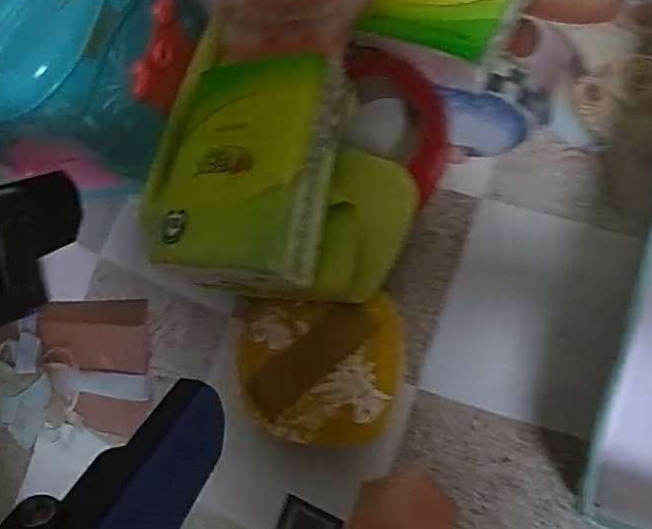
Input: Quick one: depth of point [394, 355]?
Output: 159 mm
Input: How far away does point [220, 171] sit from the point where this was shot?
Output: 161 mm
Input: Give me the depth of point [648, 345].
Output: 147 mm
